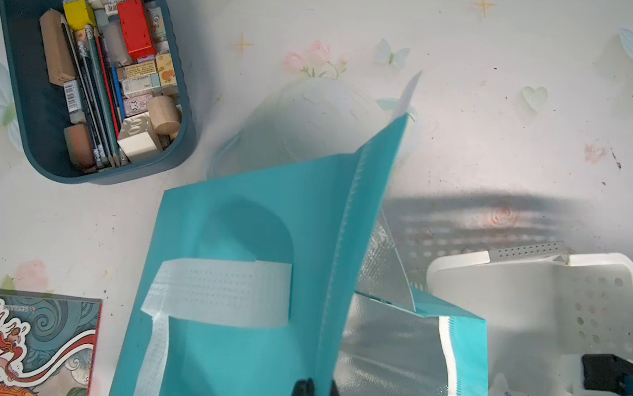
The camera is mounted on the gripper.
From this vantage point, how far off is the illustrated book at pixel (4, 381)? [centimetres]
32.2 centimetres
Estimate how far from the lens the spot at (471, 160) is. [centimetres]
39.2 centimetres
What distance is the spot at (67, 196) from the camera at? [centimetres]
35.8 centimetres
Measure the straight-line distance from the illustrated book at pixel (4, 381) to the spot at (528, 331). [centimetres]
59.3 centimetres
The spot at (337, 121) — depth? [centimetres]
38.9 centimetres
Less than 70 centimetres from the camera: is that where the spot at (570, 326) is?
yes
